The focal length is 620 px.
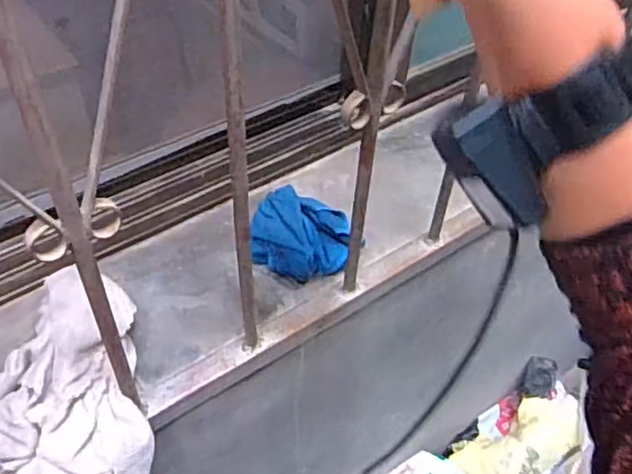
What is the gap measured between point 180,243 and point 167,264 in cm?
3.2

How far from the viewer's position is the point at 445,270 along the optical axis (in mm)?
748

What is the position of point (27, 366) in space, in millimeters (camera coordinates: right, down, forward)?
(-254, 115, 532)

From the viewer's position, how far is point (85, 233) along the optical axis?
38.6 centimetres

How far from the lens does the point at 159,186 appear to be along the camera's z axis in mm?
721

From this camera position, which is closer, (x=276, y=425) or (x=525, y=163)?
(x=525, y=163)

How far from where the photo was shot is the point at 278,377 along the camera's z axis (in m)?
0.655

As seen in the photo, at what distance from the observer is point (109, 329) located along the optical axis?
17.82 inches

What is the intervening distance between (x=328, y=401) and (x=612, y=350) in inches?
19.46

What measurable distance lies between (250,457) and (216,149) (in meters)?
0.374

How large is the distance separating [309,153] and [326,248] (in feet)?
0.644

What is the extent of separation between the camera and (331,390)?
30.13 inches

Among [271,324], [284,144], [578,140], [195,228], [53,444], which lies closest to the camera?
[578,140]

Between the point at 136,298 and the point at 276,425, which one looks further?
the point at 276,425

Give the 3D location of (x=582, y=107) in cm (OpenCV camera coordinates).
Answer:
(12.3, -5.9, 29.7)

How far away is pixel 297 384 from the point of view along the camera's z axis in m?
0.699

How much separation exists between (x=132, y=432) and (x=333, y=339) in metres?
0.252

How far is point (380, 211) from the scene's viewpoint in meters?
0.713

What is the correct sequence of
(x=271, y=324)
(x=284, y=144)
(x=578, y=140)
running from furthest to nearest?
(x=284, y=144)
(x=271, y=324)
(x=578, y=140)

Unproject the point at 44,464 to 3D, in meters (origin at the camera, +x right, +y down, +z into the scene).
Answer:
(-0.223, 0.187, 0.489)

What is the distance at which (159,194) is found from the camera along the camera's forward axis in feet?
2.352

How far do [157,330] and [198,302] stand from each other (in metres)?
0.052

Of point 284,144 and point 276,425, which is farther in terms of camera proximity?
point 284,144
